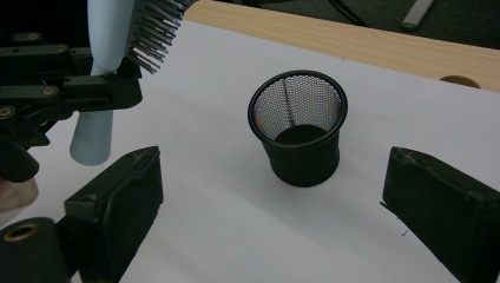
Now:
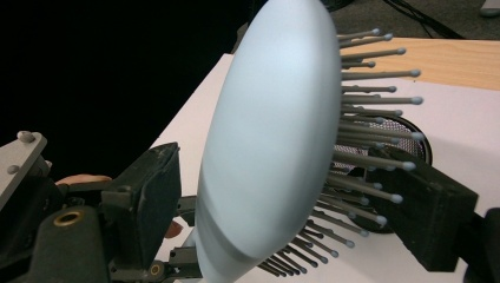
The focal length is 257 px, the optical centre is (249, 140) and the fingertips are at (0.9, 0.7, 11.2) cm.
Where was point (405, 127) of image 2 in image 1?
[332, 88]
